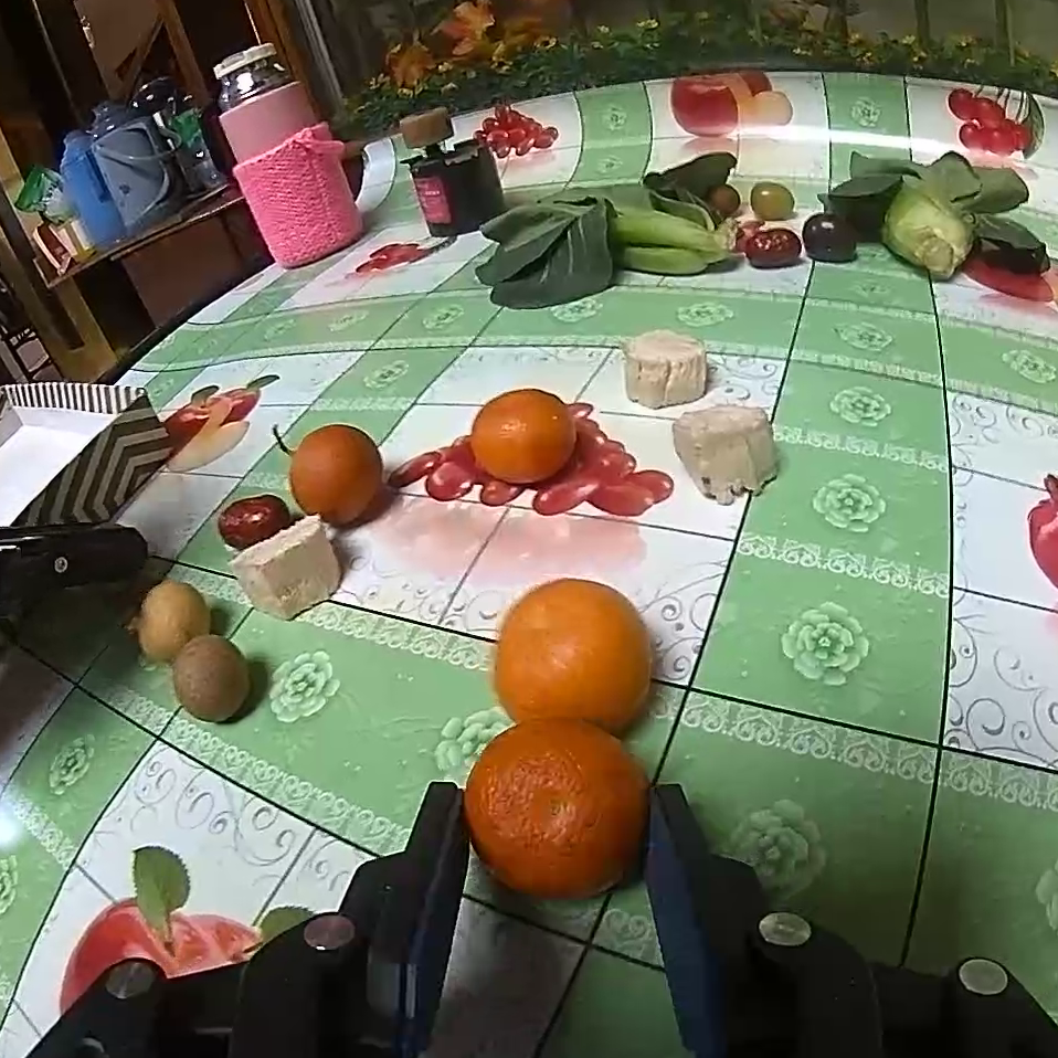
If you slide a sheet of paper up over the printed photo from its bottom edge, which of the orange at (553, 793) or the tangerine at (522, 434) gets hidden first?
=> The orange.
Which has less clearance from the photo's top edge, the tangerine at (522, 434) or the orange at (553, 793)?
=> The tangerine.
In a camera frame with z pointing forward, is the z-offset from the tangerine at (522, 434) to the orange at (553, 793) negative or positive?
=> Negative.
